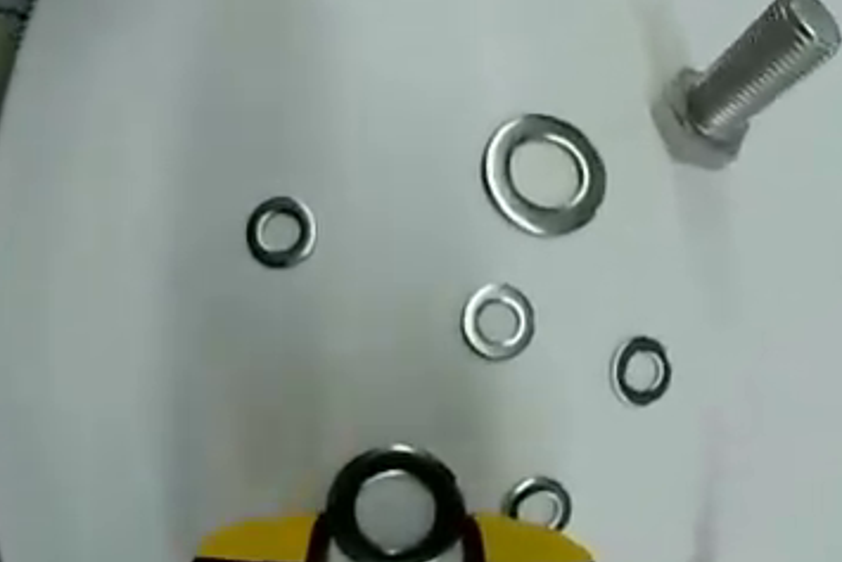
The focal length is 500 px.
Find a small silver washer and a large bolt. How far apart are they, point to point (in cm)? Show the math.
Small silver washer: at (496, 295), depth ~ 12.8 cm
Large bolt: at (703, 117), depth ~ 11.6 cm
Gap across the image ~ 8.1 cm
Depth gap = 12.8 - 11.6 = 1.2 cm
Total distance = sqrt(gap across the image**2 + depth gap**2) = sqrt(8.1**2 + 1.2**2) = 8.2 cm
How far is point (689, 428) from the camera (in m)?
0.12
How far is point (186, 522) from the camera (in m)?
0.12
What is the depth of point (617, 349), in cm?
12.5
